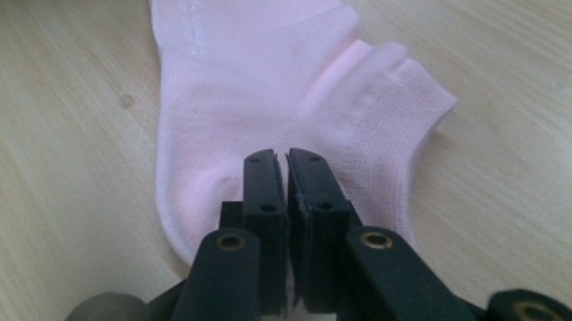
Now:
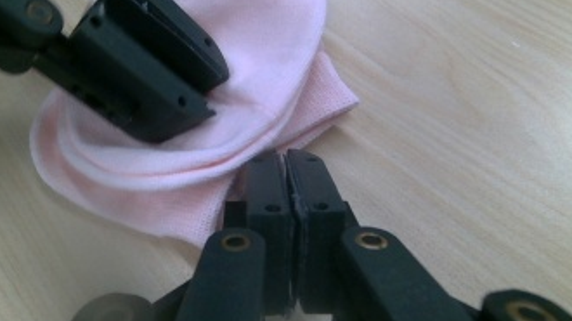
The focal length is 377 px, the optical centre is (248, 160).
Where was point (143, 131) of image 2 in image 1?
moved
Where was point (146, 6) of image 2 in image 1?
moved
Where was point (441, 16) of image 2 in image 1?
[477, 53]
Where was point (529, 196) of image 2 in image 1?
out of view
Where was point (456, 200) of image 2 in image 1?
[504, 257]
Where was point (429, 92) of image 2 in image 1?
[469, 136]
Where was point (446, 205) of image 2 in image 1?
[493, 263]
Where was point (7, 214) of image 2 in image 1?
[30, 261]
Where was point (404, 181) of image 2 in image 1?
[448, 234]
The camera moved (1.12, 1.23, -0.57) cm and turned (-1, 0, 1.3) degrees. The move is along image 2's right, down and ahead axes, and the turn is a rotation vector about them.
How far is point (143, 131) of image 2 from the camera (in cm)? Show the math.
Match in image 1: it moved, so can't triangulate
Depth: about 9.5 cm
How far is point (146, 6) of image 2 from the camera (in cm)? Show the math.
Match in image 1: it moved, so can't triangulate
Depth: about 9.5 cm
